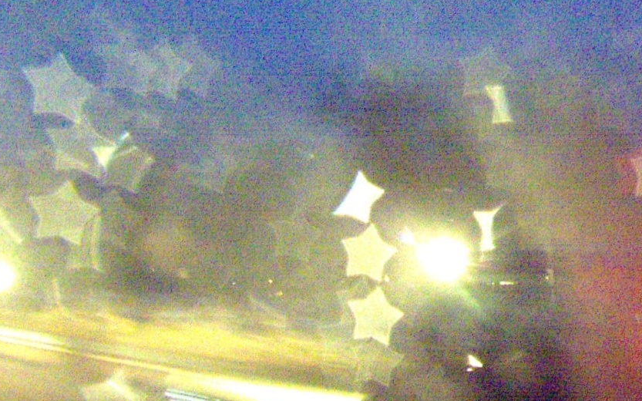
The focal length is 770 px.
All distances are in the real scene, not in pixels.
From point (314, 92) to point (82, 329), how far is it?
177ft

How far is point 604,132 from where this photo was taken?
64.1 metres

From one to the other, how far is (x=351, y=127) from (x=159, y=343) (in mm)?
49882

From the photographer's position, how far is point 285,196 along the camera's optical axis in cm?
7629

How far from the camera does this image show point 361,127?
6091cm

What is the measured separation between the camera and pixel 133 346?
10963mm

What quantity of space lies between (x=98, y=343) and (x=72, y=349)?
48 cm

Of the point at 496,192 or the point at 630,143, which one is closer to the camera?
the point at 630,143

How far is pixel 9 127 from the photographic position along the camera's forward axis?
19654 millimetres

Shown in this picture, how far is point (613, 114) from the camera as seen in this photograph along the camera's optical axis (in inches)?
2502

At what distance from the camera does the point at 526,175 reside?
2577 inches

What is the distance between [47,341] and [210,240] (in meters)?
66.8

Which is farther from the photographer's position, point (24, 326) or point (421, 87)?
point (421, 87)

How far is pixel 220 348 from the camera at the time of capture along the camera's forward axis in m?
9.89

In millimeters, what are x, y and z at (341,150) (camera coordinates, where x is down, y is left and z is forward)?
(-3722, -1795, 60469)

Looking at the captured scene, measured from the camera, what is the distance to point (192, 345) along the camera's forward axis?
1011cm

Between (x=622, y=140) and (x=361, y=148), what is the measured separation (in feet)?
86.4

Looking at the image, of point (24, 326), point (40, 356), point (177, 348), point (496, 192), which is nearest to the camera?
point (177, 348)

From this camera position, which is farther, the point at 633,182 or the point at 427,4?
the point at 633,182

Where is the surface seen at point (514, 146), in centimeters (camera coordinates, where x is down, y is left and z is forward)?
(-417, -1538, 5974)

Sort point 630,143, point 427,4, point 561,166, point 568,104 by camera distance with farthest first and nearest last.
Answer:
1. point 630,143
2. point 568,104
3. point 561,166
4. point 427,4

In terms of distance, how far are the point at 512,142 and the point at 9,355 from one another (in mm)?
57815

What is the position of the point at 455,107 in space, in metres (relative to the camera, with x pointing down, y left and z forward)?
(-7.65, -11.53, 64.79)
